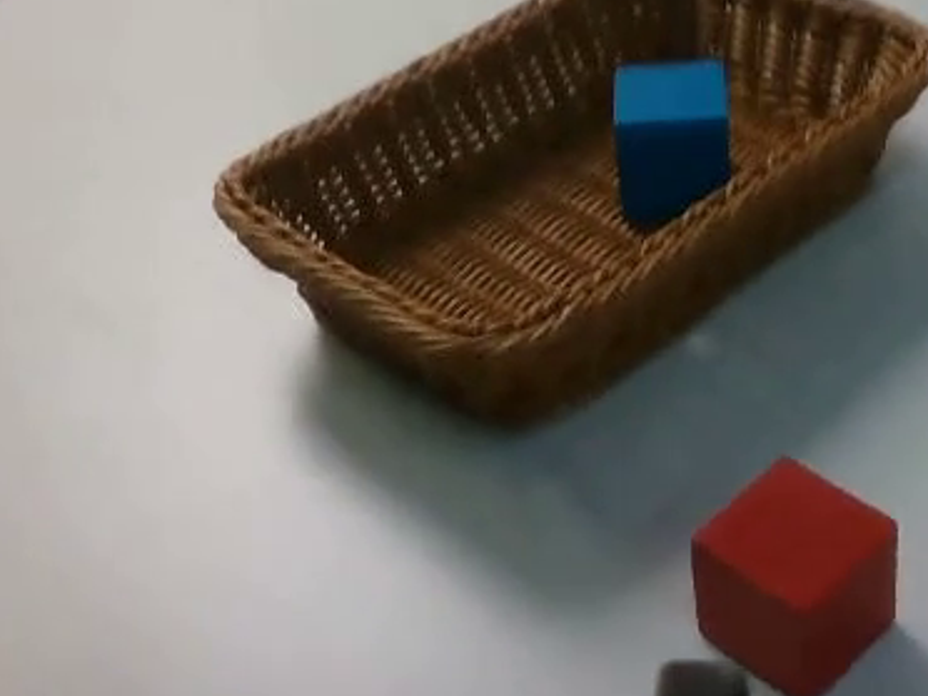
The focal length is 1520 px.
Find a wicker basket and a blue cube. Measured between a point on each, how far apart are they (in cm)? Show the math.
Wicker basket: at (442, 220), depth: about 71.2 cm
Blue cube: at (669, 106), depth: about 66.9 cm
Difference in the image plane: about 11.6 cm
Depth difference = 71.2 - 66.9 = 4.3 cm
Distance = sqrt(difference in the image plane^2 + depth difference^2) = sqrt(11.6^2 + 4.3^2) = 12.4 cm
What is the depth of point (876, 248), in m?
0.69
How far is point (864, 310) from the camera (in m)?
0.66
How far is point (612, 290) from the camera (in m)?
0.57
